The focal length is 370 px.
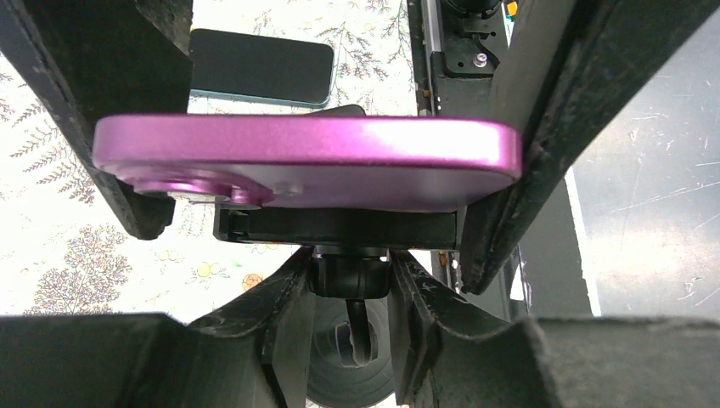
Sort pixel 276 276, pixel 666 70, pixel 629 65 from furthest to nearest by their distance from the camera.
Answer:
pixel 666 70
pixel 276 276
pixel 629 65

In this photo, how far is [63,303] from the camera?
29.3 centimetres

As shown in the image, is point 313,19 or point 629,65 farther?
point 313,19

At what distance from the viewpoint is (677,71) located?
0.401 m

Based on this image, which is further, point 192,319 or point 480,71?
point 480,71

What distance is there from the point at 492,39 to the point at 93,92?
1.307 ft

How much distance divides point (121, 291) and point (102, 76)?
28.3 cm

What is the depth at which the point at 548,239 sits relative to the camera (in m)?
0.335

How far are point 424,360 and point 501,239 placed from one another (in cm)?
3.1

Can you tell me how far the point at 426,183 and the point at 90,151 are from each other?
0.071 m

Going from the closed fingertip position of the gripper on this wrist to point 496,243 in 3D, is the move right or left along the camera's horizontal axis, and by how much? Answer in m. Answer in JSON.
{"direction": "right", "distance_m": 0.030}

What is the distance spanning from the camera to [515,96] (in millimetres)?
69

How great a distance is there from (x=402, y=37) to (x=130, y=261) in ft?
1.121

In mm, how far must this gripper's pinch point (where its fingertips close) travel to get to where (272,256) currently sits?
184

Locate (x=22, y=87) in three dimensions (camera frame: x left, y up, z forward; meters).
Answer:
(0.322, 0.114, 0.343)

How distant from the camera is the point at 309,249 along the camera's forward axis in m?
0.133

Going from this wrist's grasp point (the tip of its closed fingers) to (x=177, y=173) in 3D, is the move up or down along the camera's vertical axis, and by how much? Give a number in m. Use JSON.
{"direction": "up", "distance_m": 0.024}

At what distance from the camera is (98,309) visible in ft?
0.964

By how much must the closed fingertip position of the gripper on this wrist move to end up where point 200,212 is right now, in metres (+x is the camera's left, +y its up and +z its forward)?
(0.140, 0.014, 0.173)

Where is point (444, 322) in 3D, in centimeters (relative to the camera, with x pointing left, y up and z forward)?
(-1.6, -2.3, 7.3)

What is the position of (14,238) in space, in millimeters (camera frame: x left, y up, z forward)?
(293, -26, 305)

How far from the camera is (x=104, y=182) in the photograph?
0.083m

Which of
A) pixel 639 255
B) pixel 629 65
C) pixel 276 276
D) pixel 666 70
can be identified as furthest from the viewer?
pixel 666 70

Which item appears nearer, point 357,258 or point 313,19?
point 357,258

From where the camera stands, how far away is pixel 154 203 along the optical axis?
3.76 inches

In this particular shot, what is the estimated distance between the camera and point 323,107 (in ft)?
1.181

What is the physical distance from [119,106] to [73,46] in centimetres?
1.5
